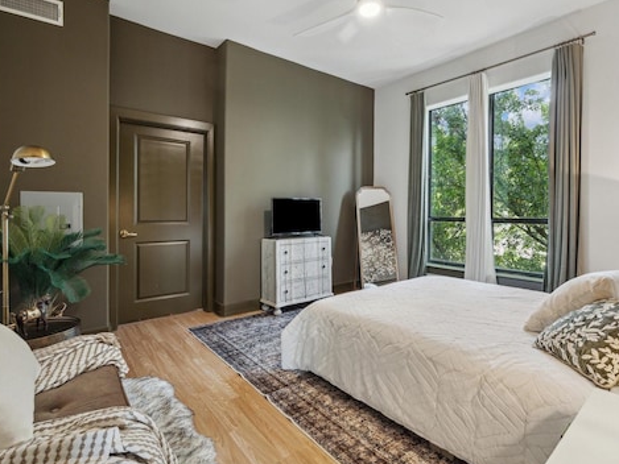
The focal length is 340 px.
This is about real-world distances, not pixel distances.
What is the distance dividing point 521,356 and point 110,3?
13.2ft

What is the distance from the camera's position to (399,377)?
5.88 feet

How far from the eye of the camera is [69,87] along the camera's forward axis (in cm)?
281

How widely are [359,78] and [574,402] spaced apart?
4.47 meters

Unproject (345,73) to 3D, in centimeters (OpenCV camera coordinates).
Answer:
(49, -217, 454)

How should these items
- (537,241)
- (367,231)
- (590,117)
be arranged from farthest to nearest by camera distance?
(367,231)
(537,241)
(590,117)

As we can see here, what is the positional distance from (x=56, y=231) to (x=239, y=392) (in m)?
1.54

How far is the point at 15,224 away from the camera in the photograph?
220cm

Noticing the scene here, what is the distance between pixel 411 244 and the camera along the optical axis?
4596mm

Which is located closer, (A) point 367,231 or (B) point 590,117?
(B) point 590,117

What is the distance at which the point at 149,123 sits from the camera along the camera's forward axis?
3490 millimetres

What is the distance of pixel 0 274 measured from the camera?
2.63 meters

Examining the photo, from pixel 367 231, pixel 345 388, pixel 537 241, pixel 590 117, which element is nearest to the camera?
pixel 345 388

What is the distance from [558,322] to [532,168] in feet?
8.22

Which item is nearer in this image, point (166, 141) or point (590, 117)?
point (590, 117)

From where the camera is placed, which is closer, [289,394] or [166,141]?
[289,394]

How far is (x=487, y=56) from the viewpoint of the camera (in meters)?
3.64

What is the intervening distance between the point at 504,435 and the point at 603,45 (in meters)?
3.33

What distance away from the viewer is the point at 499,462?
1.40 metres

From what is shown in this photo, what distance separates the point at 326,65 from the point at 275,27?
1.12 metres

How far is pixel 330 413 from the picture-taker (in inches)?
79.9

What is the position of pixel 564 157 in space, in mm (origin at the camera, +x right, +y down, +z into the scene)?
(2341, -692, 3058)

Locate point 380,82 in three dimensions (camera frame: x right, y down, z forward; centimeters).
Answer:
(104, -219, 485)
